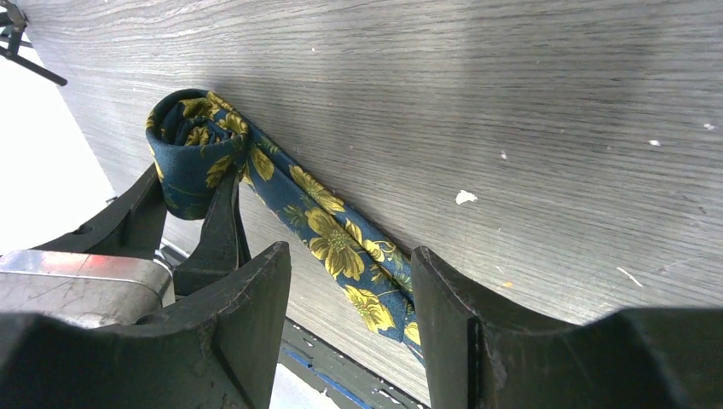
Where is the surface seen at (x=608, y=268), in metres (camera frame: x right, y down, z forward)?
(0.092, 0.022, 0.133)

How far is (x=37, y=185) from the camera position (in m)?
0.557

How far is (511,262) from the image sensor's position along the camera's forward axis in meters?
0.160

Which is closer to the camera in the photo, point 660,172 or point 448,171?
point 660,172

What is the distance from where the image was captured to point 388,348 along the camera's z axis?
26.9cm

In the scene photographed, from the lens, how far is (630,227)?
12.2 cm

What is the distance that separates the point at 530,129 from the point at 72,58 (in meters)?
0.473

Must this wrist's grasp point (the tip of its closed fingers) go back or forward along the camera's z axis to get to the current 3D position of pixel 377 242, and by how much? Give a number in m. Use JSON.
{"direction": "forward", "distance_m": 0.053}

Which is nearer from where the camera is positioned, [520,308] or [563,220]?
[520,308]

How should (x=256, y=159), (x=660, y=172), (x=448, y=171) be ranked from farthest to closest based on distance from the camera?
(x=256, y=159)
(x=448, y=171)
(x=660, y=172)

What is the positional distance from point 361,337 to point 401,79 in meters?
0.207

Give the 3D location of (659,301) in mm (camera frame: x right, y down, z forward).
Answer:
(106, 32, 127)

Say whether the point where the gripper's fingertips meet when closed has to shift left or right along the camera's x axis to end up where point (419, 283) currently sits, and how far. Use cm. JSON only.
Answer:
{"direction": "right", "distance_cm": 2.5}

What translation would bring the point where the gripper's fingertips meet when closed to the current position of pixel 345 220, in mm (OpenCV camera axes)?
(-3, -12, 61)

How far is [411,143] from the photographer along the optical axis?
0.533 ft

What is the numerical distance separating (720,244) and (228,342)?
0.139m

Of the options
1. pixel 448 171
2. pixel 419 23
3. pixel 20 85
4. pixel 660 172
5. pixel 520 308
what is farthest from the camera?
pixel 20 85

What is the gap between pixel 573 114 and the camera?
0.380ft

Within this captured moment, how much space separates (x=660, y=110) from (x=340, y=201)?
0.145 m

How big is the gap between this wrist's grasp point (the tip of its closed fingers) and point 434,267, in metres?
0.044

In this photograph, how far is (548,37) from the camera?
0.110 m

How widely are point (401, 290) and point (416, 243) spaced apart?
0.034 m

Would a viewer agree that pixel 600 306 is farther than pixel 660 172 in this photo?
Yes

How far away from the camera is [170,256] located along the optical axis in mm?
511

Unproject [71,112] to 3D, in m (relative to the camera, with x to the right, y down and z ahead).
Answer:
(-0.398, -0.135, 0.507)

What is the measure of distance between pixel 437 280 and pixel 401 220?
0.090m

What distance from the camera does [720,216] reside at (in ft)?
0.344
